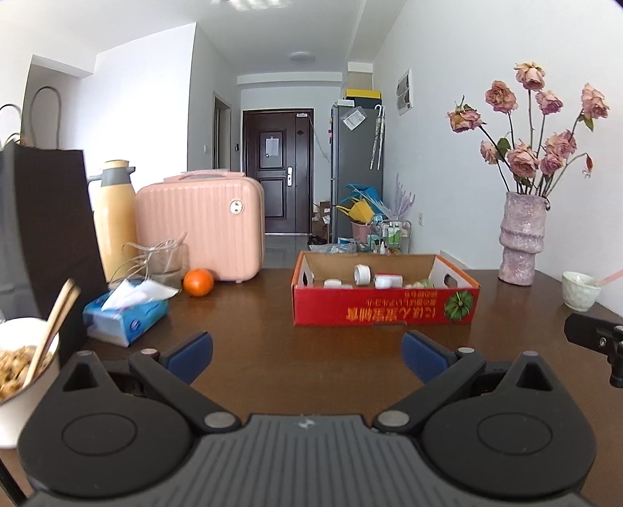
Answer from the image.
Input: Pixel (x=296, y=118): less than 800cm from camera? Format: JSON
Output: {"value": true}
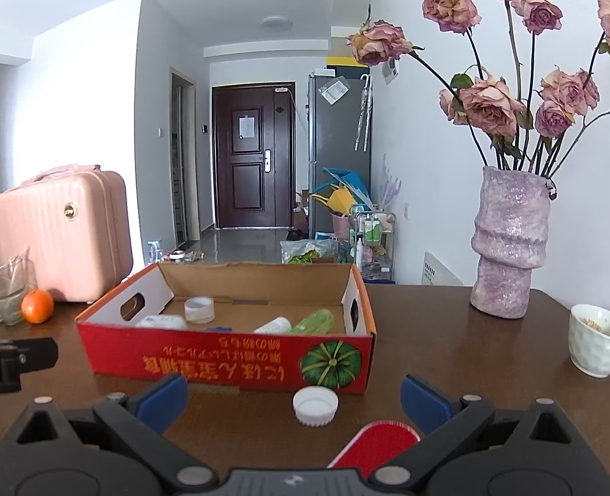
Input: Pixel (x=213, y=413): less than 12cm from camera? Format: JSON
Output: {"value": false}
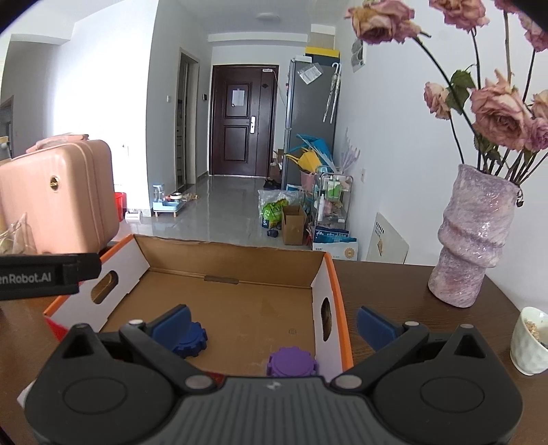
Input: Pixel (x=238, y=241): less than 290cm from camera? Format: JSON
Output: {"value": true}
